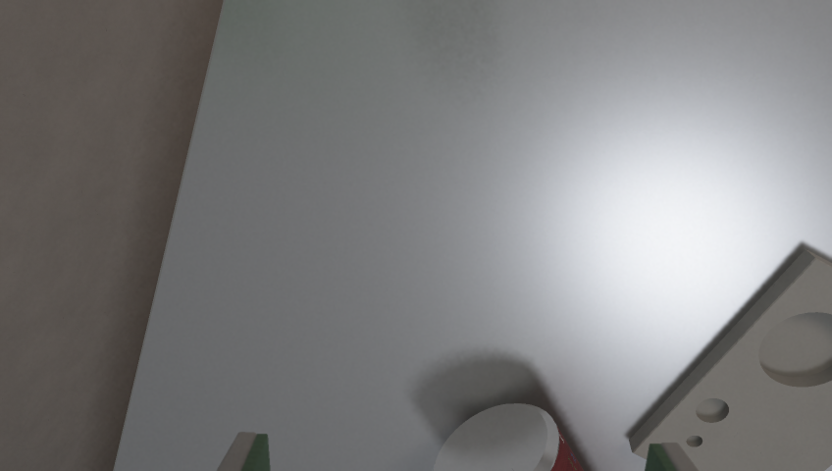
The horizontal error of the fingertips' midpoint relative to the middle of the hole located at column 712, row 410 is 15.9cm.
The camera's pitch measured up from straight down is 25 deg.
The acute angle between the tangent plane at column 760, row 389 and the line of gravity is 90 deg.
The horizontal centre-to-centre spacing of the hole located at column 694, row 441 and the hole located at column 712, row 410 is 2.2cm.
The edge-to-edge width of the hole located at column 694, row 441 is 0.8cm.
